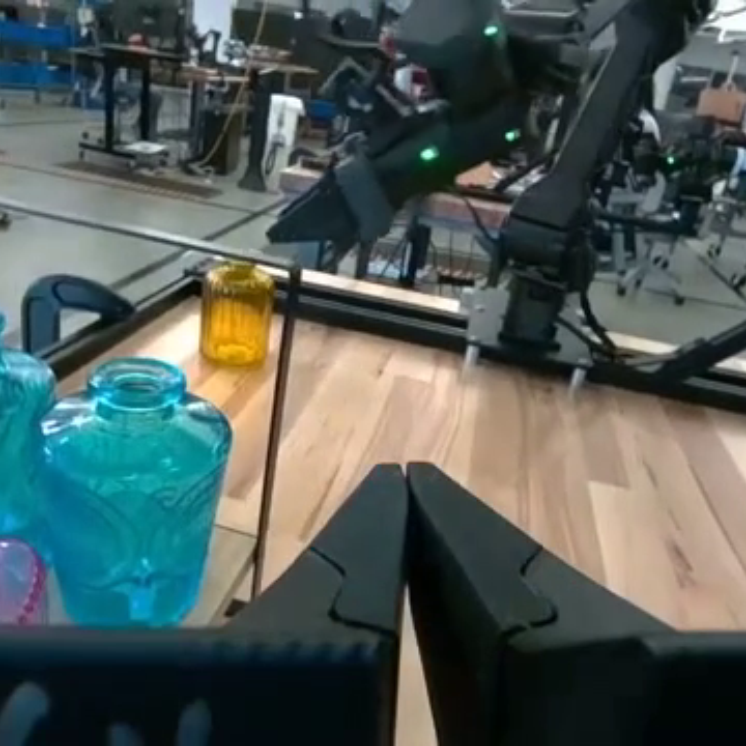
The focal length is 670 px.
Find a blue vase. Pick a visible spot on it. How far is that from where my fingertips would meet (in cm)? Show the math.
Where the fingertips would meet: pixel (410, 496), depth ≈ 11.0 cm
Blue vase: pixel (139, 438), depth ≈ 22.5 cm
Ahead = object depth - fingertip depth = 22.5 - 11.0 = 11.5 cm
Right of the fingertips ≈ -8.0 cm
Down from the fingertips ≈ 0.1 cm
Straight-line distance = sqrt(ahead^2 + right^2 + down^2) = sqrt(11.5^2 + (-8.0)^2 + 0.1^2) = 14.0 cm
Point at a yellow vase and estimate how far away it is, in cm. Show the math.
Position in the image: (241, 287)
Edges: (202, 312), (272, 312)
Size in pixels = 272 - 202 = 70 px
Real size ≈ 6.1 cm
Depth = focal length * real size / size in pixels = 670 * 6.1 / 70 = 58.4 cm
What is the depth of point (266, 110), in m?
5.07
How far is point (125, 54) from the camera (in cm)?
499.7
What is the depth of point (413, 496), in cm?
9.1
